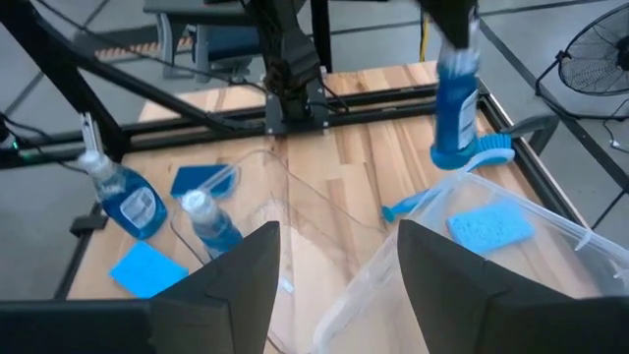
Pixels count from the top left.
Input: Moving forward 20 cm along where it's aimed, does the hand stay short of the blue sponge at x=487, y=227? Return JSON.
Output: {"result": true}
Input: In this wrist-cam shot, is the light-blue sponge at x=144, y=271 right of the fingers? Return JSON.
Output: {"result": false}
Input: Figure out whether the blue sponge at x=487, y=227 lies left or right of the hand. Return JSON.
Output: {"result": "right"}
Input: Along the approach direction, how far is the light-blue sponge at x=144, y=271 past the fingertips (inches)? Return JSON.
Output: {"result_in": 11.4}
